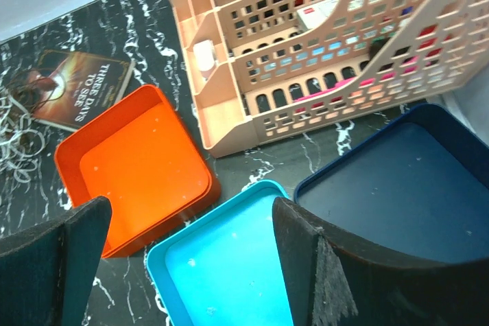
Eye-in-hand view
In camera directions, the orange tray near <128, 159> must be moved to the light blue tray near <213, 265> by 12.9 centimetres to the right, 14.0 centimetres down and 7.4 centimetres back.
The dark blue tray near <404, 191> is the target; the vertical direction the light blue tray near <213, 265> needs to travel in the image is up.
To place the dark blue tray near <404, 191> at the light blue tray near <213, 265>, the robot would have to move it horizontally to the left in the image.
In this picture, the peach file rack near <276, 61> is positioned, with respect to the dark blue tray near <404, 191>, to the left.
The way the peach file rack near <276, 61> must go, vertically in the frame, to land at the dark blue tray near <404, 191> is down.
